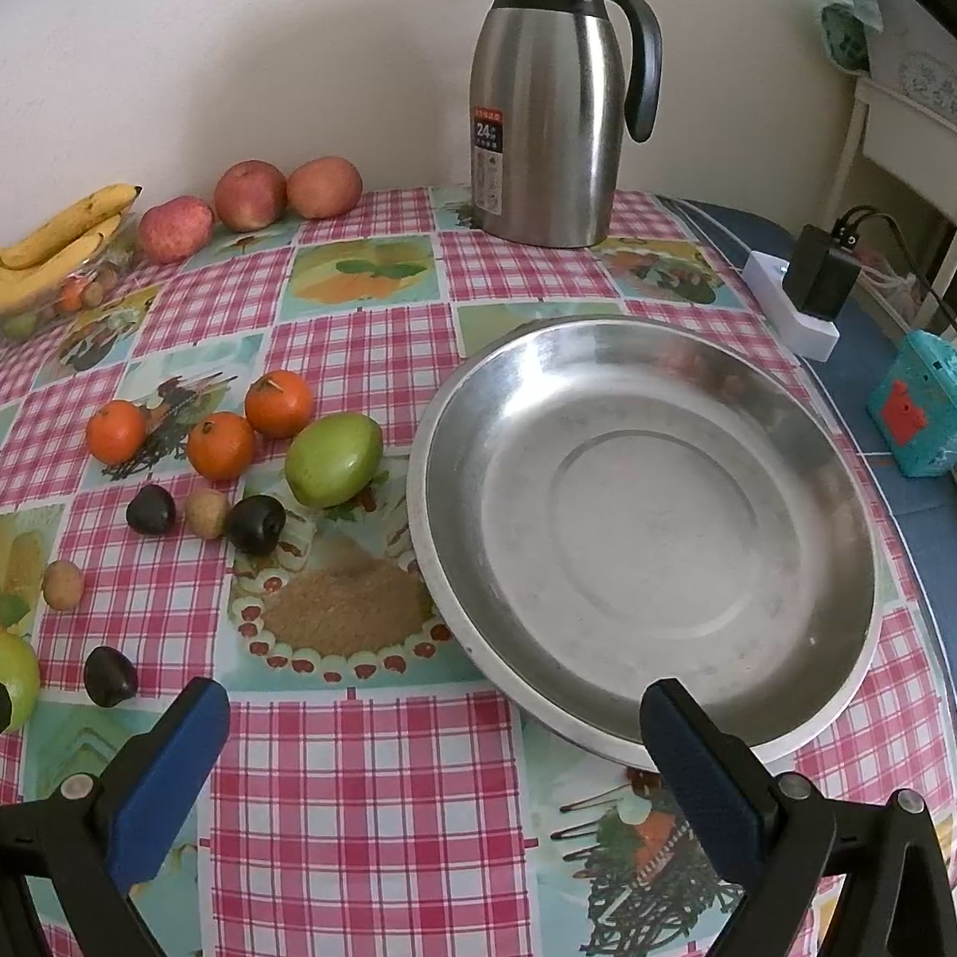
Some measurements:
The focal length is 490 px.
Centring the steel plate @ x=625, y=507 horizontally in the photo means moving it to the left.
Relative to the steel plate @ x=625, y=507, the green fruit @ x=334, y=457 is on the left in the image.
